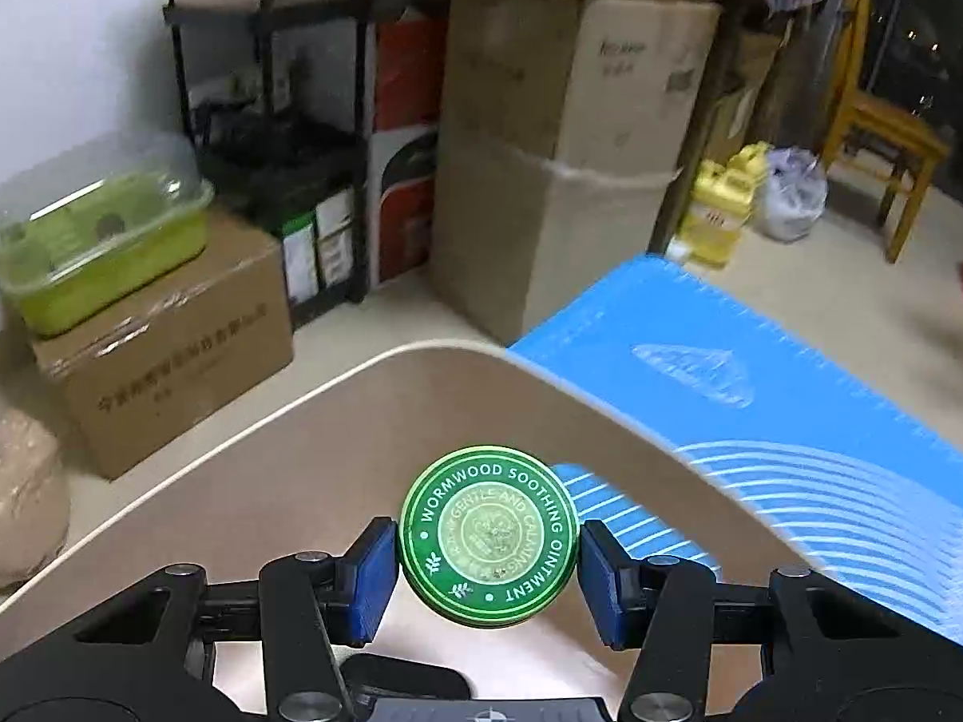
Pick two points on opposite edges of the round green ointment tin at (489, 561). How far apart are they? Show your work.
Actual span ≈ 4.4 cm
Edge pixels: (489, 446), (489, 628)
Span in pixels = 628 − 446 = 182 px
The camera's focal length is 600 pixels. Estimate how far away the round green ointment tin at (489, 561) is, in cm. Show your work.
Depth = focal length × actual span ÷ span in pixels = 600 × 4.4 ÷ 182 = 14.5 cm
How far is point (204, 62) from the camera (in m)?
0.846
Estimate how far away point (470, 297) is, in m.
1.074
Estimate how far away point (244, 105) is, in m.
0.857
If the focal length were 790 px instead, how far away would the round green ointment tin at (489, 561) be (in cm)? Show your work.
Depth = focal length × actual span ÷ span in pixels = 790 × 4.4 ÷ 182 = 19.1 cm
